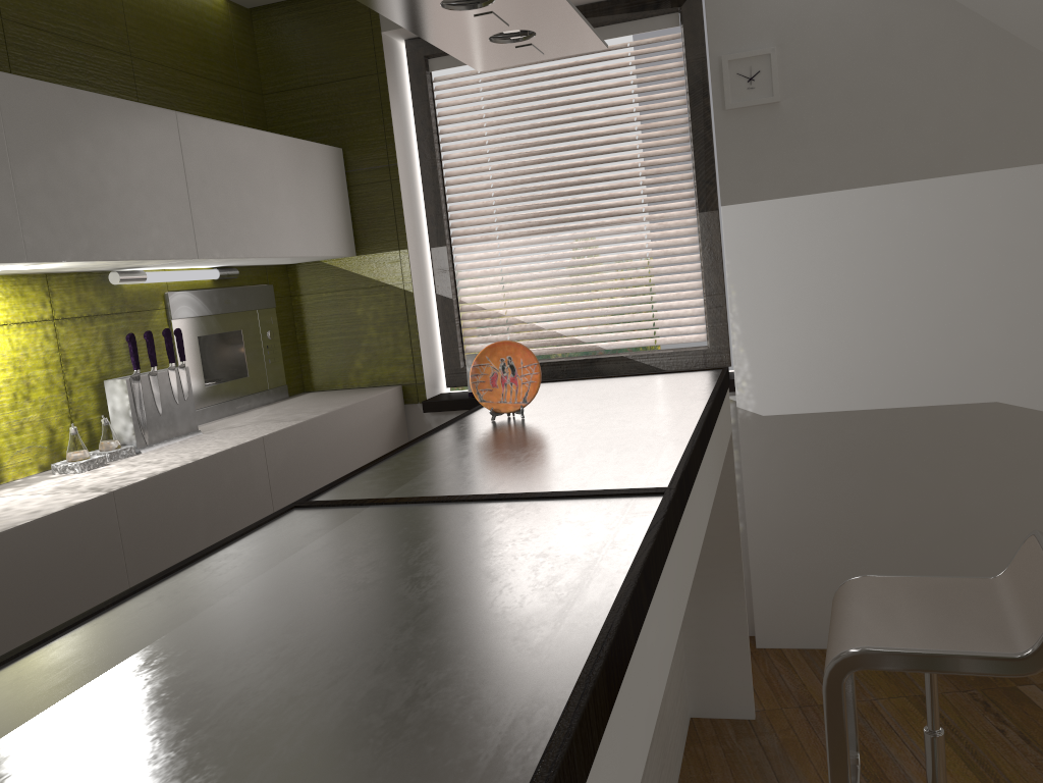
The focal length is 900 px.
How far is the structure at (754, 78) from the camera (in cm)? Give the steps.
Edge pixels: (723, 83), (778, 75)
Actual span ~ 18.8 cm
Span in the image = sqrt((778 - 723)**2 + (83 - 75)**2) = 56 px
Distance = focal length * actual span / span in the image = 900 * 18.8 / 56 = 302.1 cm
